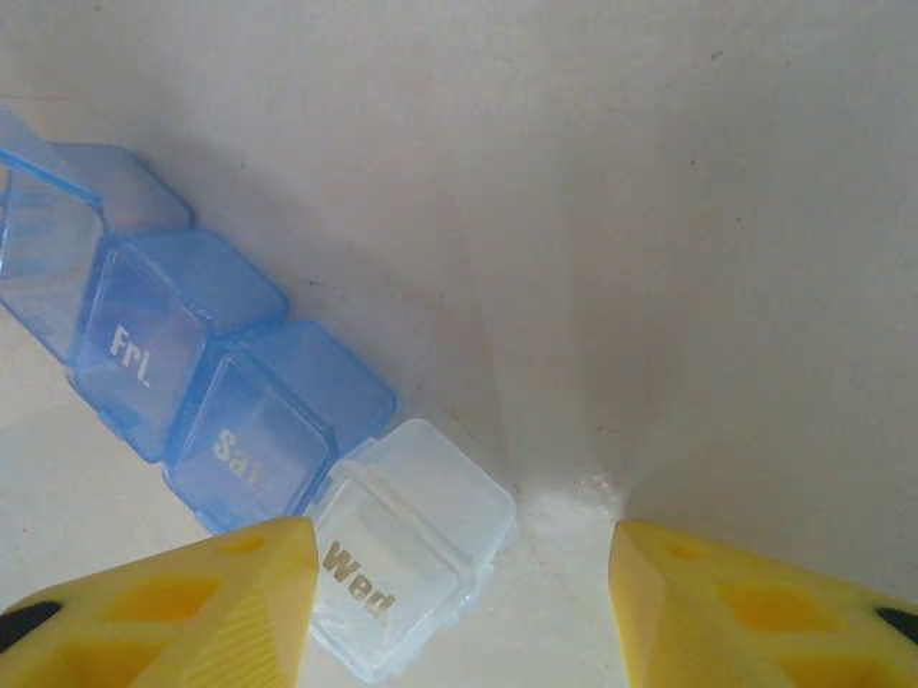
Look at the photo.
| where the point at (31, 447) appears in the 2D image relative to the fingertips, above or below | above |
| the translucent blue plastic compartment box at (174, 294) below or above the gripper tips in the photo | above |
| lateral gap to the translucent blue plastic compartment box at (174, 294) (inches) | 2 to the left |
